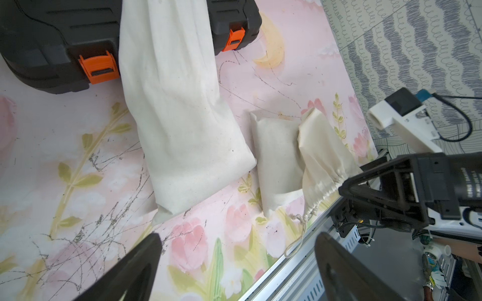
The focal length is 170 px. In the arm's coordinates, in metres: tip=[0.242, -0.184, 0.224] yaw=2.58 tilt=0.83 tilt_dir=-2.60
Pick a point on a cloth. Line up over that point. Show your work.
Cloth: pixel (194, 147)
Spot straight below the gripper: (182, 210)
Error right in the image ≈ -0.004 m
Error up in the image ≈ 0.076 m
Image right, in the arm's axes = (cos(yaw), sin(yaw)) = (cos(2.58), sin(2.58)) = (-0.846, 0.533)
Image up, in the arm's axes = (-sin(yaw), cos(yaw)) = (-0.533, -0.846)
Move = error right · image right + error up · image up = -0.004 · (-0.846, 0.533) + 0.076 · (-0.533, -0.846) = (-0.037, -0.066) m
Target = tip + move = (0.242, -0.184) + (-0.037, -0.066) = (0.205, -0.250) m
Distance to move = √((-0.037)² + (-0.066)²) = 0.076 m
Lined up to begin with (within 0.02 m)? 0.076 ≥ 0.02, so no
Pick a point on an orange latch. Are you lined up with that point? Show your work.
Orange latch: pixel (99, 66)
Spot straight below the gripper: (182, 210)
Error right in the image ≈ -0.120 m
Error up in the image ≈ 0.169 m
Image right, in the arm's axes = (cos(yaw), sin(yaw)) = (cos(2.58), sin(2.58)) = (-0.846, 0.533)
Image up, in the arm's axes = (-sin(yaw), cos(yaw)) = (-0.533, -0.846)
Move = error right · image right + error up · image up = -0.120 · (-0.846, 0.533) + 0.169 · (-0.533, -0.846) = (0.011, -0.207) m
Target = tip + move = (0.242, -0.184) + (0.011, -0.207) = (0.253, -0.391) m
Distance to move = √(0.011² + (-0.207)²) = 0.207 m
Lined up (within 0.02 m)? 0.207 ≥ 0.02, so no
